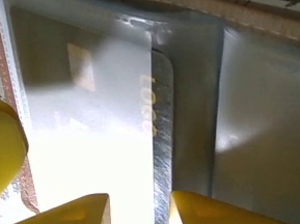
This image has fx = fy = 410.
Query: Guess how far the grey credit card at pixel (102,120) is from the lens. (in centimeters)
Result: 11.2
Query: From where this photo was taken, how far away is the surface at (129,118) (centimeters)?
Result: 10.4
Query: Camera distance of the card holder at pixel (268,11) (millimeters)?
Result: 71
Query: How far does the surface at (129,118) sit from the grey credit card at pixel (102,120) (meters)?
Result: 0.011
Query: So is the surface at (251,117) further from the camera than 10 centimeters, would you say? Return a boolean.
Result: False
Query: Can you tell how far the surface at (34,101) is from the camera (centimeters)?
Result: 13.2
